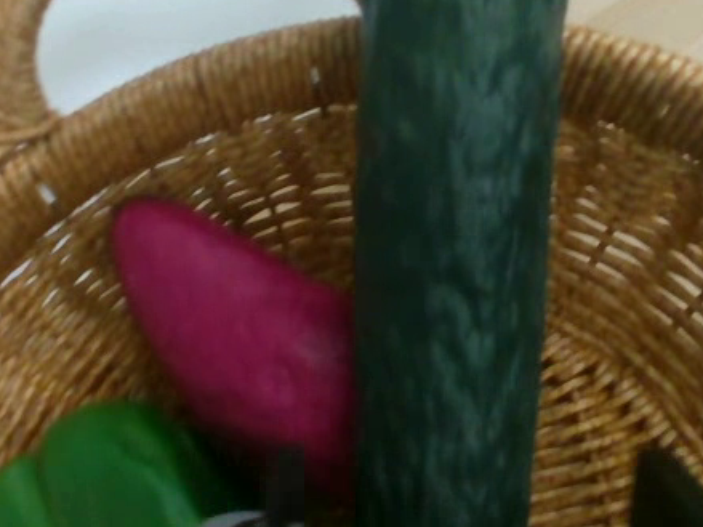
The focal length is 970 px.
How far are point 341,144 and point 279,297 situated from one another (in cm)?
5.0

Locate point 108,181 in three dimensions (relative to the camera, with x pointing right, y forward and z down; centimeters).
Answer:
(-6.0, 24.0, -2.0)

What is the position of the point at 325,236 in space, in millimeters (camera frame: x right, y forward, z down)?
(-7, 256, -7)

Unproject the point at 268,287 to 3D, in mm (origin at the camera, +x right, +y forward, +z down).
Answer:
(-19, 221, 5)

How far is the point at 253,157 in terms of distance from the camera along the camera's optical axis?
24.9 cm

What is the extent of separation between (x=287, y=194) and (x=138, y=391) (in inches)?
2.59

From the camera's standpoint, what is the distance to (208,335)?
21.8cm

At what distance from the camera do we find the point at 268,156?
25.0 centimetres

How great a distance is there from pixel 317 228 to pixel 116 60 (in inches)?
4.94

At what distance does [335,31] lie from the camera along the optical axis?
9.18 inches

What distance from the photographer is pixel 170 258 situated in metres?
0.226

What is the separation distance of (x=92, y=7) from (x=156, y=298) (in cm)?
16.5

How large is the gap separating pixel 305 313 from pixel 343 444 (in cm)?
3.1

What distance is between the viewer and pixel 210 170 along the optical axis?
0.815ft

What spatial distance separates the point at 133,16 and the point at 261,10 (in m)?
0.048

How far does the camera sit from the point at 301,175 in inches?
9.93

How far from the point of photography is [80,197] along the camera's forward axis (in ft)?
0.782

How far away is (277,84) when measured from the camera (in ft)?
0.784
